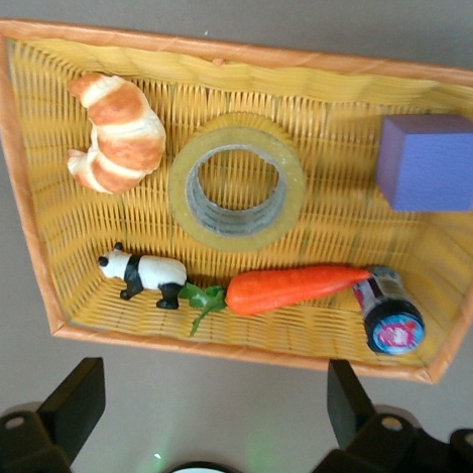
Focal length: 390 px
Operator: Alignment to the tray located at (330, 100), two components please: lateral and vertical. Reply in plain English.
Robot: Relative to where the gripper currently aims, the tray lies 8.4 centimeters right and 15.9 centimeters up.
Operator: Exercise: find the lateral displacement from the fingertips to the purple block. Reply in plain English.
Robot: Compared with the fingertips, the purple block sits off to the side by 14.8 centimeters right.
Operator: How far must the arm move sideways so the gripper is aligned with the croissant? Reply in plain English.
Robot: Measured sideways from the fingers, the position of the croissant is 7.8 centimeters left.
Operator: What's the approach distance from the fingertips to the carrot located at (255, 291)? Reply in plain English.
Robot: The forward offset of the carrot from the gripper's fingertips along the approach axis is 22.2 centimeters.
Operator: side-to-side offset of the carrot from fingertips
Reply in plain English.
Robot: The lateral offset of the carrot from the gripper fingertips is 2.5 centimeters right.
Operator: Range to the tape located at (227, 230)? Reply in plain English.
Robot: The scene depth at the tape is 34.5 centimeters.
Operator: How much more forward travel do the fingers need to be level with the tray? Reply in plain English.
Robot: Counting only the direction the gripper points, the tray is ahead of the jaw tips by 17.1 centimeters.
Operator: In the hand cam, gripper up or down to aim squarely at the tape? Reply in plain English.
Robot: In this camera frame, the fingers aim at the tape once they move up.
